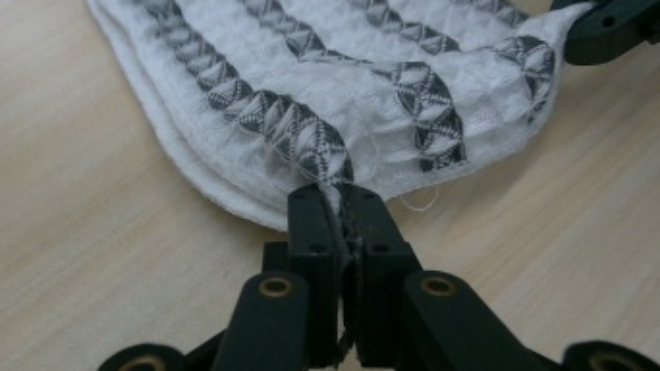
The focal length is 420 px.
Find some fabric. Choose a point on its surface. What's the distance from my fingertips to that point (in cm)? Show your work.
Where the fingertips would meet: pixel (333, 217), depth ~ 11.4 cm
Fabric: pixel (327, 70), depth ~ 11.5 cm
Ahead = object depth - fingertip depth = 11.5 - 11.4 = 0.1 cm
Right of the fingertips ~ -0.1 cm
Down from the fingertips ~ -4.0 cm
Distance = sqrt(ahead**2 + right**2 + down**2) = sqrt(0.1**2 + (-0.1)**2 + (-4.0)**2) = 4.0 cm
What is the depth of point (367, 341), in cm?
7.6
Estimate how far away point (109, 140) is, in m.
0.145
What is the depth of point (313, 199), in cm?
9.5
